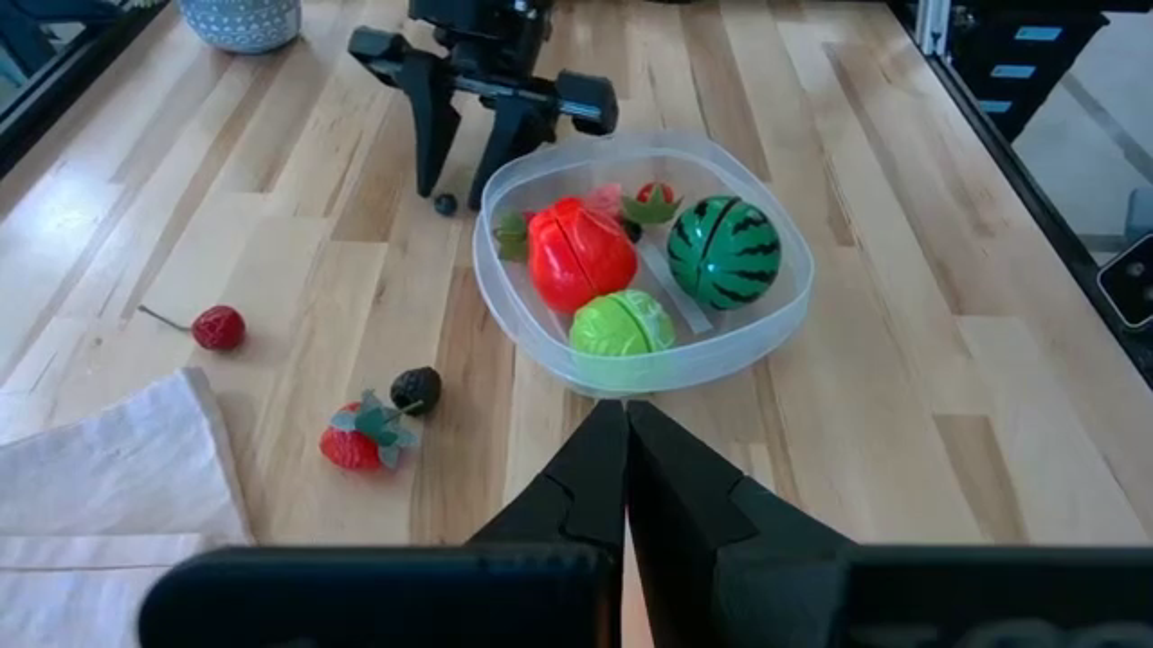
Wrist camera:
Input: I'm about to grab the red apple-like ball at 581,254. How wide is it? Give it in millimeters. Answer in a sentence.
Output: The span of the red apple-like ball at 581,254 from edge to edge is 55 mm.
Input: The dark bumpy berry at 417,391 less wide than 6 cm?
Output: Yes.
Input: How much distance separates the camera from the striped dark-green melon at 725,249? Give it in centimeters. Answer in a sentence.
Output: The striped dark-green melon at 725,249 has a depth from the camera of 30.1 cm.
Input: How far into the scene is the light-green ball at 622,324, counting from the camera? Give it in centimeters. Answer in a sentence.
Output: The light-green ball at 622,324 lies at roughly 28.5 cm from the camera.
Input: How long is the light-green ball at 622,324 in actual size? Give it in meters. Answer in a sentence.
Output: At its longest, the light-green ball at 622,324 measures roughly 0.050 m.
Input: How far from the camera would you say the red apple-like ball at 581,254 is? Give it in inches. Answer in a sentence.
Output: Relative to the camera, the red apple-like ball at 581,254 sits at a depth of 12.0 in.
